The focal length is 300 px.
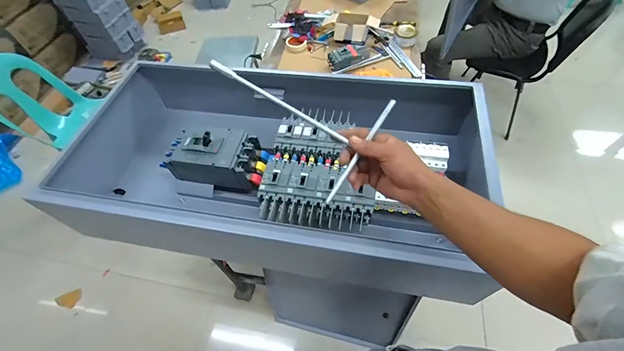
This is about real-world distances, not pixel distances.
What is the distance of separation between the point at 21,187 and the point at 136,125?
1.22m

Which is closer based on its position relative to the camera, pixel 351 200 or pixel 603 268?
pixel 603 268

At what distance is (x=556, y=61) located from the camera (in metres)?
1.42

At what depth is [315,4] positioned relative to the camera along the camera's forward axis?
5.516ft

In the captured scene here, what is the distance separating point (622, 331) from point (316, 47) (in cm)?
140.9

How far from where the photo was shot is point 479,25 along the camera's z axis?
1658 mm

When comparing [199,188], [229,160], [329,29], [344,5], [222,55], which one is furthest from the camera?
[222,55]

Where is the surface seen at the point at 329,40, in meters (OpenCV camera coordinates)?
(0.083, -0.634, 1.426)

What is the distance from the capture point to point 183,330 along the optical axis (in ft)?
6.40

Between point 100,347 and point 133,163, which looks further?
point 100,347

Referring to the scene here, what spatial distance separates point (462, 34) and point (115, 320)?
8.902 ft

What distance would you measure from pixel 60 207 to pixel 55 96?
6.145 ft

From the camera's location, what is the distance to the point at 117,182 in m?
1.01

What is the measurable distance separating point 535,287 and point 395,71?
3.500 ft

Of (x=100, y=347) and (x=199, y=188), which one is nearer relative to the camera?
(x=199, y=188)

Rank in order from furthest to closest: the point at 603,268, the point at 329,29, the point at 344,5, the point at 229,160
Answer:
the point at 344,5, the point at 329,29, the point at 229,160, the point at 603,268

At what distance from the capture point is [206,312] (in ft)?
6.72

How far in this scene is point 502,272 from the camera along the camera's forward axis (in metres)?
0.39

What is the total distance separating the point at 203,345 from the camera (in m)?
1.95

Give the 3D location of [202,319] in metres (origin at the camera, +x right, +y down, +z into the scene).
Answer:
(-0.725, 0.955, 2.009)

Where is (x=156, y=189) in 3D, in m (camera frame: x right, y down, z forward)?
(-0.537, 0.050, 1.045)

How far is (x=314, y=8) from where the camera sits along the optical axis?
5.502ft

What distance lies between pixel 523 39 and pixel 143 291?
257.6 cm
